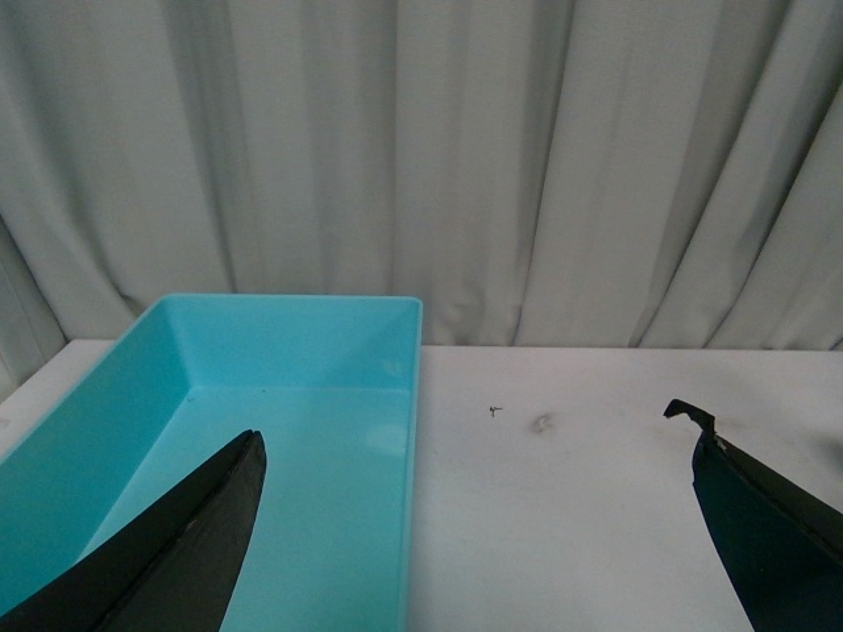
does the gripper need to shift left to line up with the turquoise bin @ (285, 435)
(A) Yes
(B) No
A
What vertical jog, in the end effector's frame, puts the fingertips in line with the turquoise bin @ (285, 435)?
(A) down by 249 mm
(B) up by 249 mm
A
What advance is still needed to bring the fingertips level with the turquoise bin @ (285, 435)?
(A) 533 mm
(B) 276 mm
B
